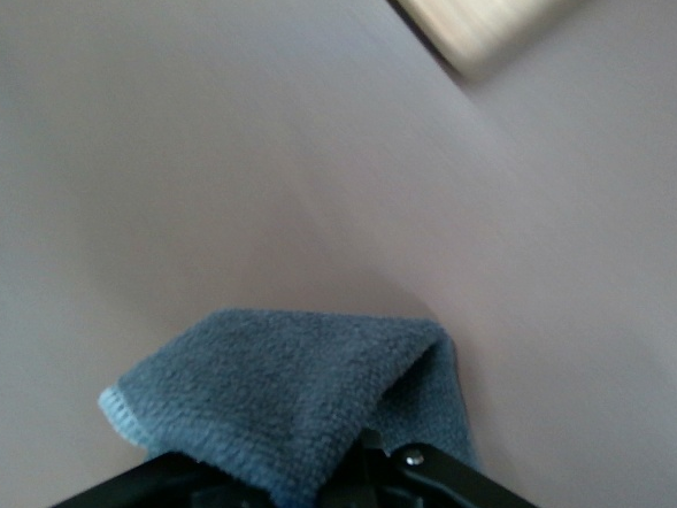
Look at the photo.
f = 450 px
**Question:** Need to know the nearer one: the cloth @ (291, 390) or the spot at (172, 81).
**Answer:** The cloth @ (291, 390)

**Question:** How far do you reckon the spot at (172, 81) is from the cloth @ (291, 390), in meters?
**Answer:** About 0.146 m

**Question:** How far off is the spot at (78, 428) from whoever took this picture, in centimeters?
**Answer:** About 21.5 cm

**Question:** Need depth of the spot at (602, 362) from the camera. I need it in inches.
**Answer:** About 5.6 in

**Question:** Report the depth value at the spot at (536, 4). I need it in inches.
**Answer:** About 5.6 in

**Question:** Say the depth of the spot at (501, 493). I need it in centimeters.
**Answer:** About 9.6 cm

